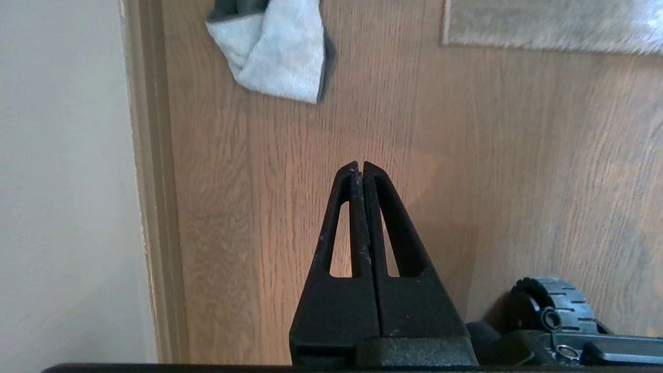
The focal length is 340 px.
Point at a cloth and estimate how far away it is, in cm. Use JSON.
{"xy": [277, 48], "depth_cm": 46.3}
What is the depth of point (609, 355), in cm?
36.7
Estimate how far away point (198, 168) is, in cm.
53.7
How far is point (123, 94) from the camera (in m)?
0.421
